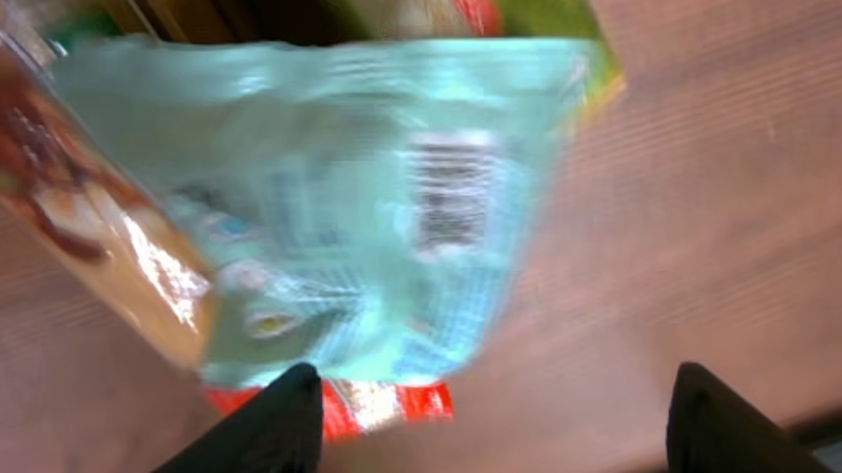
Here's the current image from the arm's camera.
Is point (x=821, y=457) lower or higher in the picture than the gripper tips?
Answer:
lower
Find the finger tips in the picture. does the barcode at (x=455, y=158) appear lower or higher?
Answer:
higher
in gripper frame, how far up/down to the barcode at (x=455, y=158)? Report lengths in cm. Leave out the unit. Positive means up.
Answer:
3.2
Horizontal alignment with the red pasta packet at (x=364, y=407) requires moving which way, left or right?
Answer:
left
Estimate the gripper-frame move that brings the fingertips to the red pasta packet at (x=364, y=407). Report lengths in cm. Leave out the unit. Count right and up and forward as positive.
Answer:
(-4.4, -9.0, 8.1)
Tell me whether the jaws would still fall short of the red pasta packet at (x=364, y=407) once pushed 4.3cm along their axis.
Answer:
yes
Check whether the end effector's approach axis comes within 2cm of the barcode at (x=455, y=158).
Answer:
no
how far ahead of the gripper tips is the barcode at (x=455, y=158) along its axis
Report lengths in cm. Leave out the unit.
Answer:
2.7
